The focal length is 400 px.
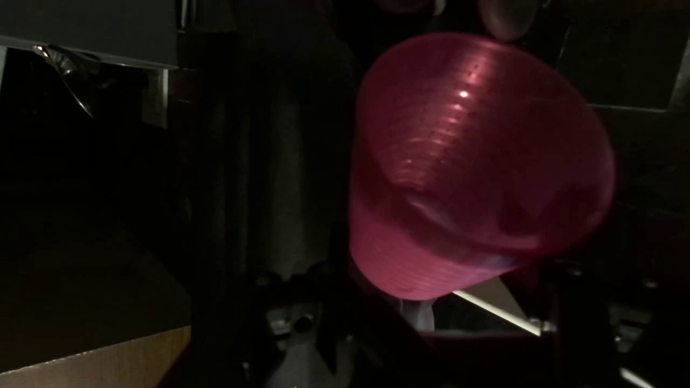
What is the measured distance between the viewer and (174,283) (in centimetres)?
66.4

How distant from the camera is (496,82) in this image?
0.445ft

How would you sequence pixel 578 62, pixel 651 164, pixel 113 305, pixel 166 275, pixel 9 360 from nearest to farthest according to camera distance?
pixel 651 164, pixel 578 62, pixel 9 360, pixel 113 305, pixel 166 275

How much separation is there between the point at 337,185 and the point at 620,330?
169 millimetres

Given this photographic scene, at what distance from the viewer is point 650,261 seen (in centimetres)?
20.4

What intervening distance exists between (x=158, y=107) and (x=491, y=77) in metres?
0.68

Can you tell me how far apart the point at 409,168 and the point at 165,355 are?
20.09 inches

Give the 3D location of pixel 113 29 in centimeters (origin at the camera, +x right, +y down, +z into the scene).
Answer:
(-19.5, -13.8, 32.9)

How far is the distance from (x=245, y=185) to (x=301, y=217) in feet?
0.24

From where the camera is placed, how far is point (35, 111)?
3.454 ft

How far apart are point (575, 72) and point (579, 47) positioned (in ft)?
0.04

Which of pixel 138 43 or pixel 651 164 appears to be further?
pixel 138 43

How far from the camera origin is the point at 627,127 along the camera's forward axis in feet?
0.68

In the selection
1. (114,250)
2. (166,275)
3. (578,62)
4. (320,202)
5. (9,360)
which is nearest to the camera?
(578,62)

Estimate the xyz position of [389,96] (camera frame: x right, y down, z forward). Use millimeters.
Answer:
(14, -34, 137)

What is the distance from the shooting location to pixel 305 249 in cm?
29.0

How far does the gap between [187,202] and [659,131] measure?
0.60 meters

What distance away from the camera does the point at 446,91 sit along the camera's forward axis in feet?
0.47

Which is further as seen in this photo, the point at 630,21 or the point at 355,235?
the point at 630,21

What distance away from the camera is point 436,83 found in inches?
5.50

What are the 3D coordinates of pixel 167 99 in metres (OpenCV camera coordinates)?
(-0.302, -0.161, 0.663)

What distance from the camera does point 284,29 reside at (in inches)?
8.42

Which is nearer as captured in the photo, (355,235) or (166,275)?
(355,235)
